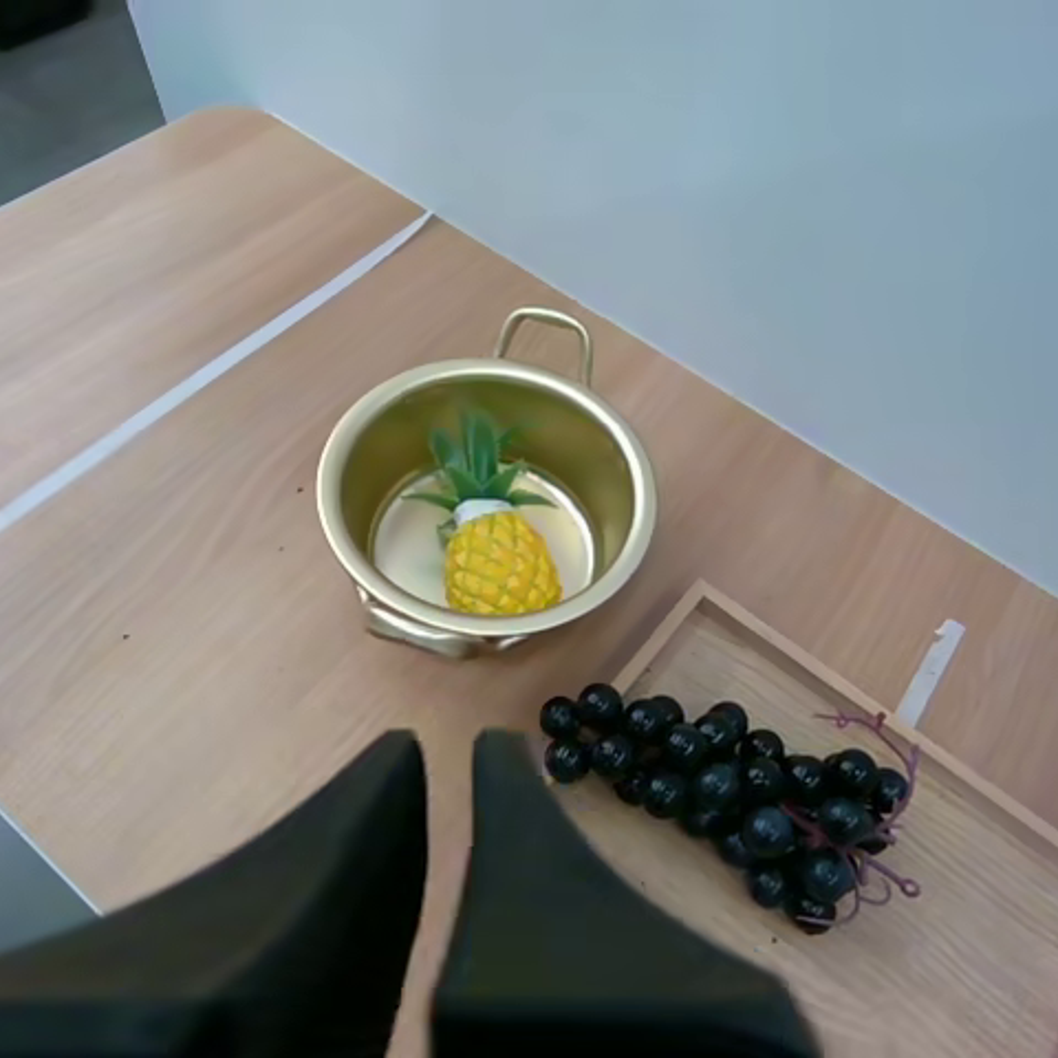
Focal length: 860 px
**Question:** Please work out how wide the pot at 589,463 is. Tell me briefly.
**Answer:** 16.3 cm, roughly.

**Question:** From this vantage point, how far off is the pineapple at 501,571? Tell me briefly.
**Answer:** 41.0 cm.

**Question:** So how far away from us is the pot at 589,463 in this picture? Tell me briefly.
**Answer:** About 46.6 cm.

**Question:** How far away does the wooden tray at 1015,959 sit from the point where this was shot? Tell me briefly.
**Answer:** 38.6 cm from the camera.

